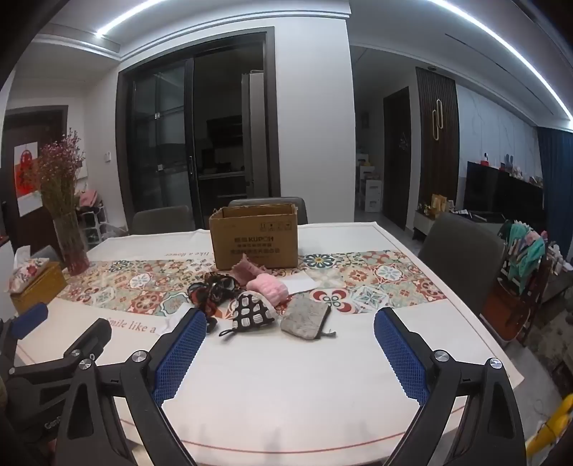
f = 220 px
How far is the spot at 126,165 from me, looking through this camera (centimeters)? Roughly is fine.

159 centimeters

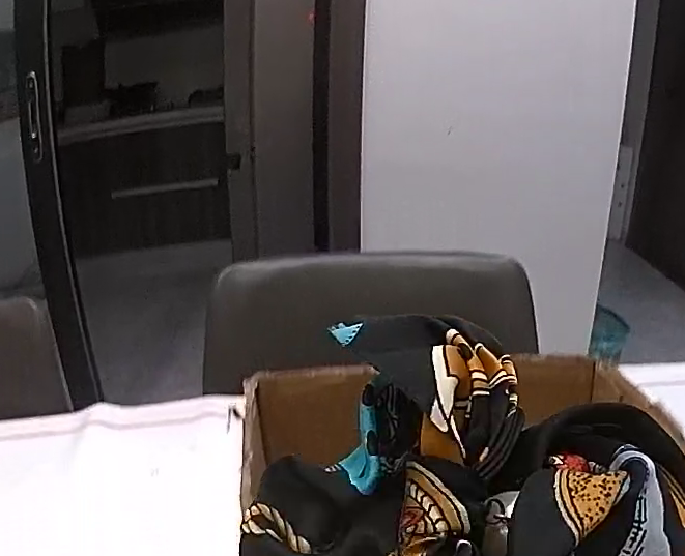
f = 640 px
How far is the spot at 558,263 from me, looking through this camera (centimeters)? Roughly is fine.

147 centimeters

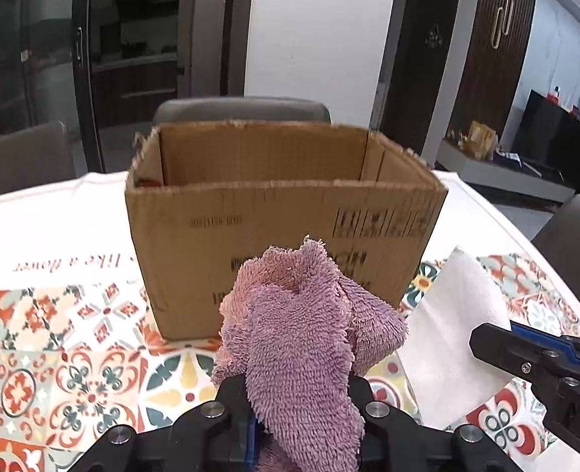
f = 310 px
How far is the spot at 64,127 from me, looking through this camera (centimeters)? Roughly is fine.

48 centimeters

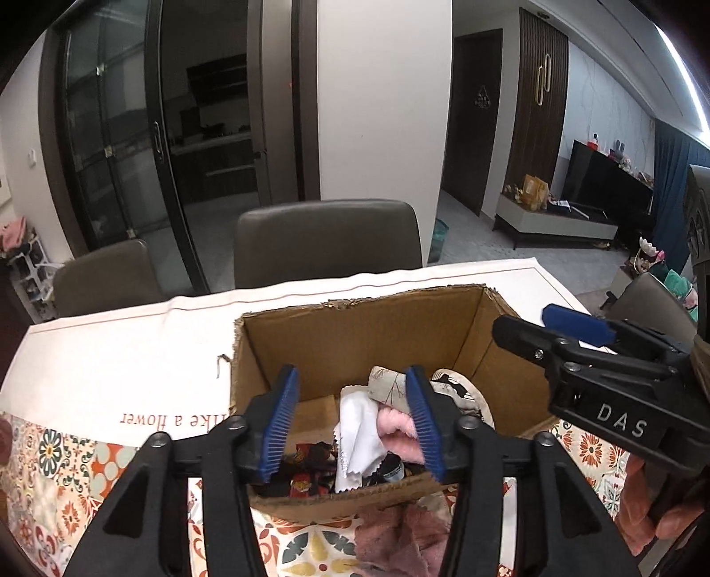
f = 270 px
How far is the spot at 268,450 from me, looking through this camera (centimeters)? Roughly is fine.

7 centimeters

